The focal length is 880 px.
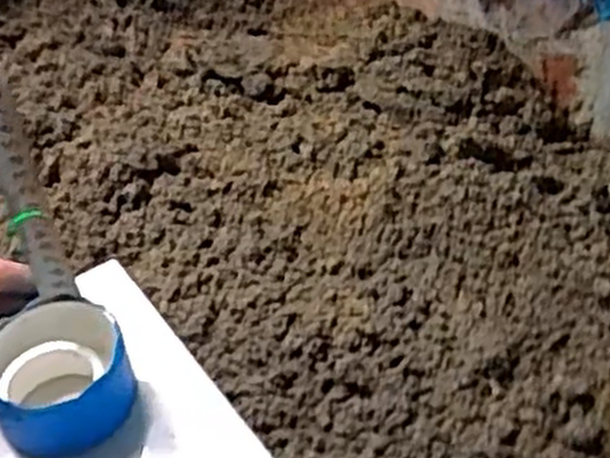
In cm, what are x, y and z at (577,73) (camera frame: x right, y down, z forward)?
(21.0, -12.0, 66.6)

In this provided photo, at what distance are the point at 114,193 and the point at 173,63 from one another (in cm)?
17.6

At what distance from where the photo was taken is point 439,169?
582 millimetres

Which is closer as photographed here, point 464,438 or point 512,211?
point 464,438

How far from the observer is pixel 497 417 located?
1.550 ft

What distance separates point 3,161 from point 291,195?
0.225m

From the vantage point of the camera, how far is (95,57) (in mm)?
752

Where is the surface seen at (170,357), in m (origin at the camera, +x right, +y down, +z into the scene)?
(-0.078, 0.075, 0.526)

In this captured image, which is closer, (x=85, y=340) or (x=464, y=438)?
(x=464, y=438)

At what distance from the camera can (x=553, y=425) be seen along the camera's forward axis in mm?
463

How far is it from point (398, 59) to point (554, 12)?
12.8cm

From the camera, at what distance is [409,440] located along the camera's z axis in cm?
46.5

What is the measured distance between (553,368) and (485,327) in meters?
0.047

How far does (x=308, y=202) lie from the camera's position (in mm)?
609

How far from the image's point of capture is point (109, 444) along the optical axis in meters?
0.489

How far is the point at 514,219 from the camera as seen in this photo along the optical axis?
545mm

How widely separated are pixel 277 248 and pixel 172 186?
99 millimetres

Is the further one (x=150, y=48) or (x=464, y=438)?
(x=150, y=48)

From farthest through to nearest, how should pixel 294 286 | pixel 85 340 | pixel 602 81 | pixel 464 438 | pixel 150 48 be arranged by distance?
1. pixel 150 48
2. pixel 602 81
3. pixel 294 286
4. pixel 85 340
5. pixel 464 438

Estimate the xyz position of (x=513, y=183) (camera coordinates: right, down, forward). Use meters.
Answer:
(0.132, -0.029, 0.554)

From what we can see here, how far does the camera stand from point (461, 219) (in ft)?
1.843

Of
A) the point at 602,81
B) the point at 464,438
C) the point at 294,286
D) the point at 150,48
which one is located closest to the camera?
the point at 464,438

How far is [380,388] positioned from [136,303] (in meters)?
0.166
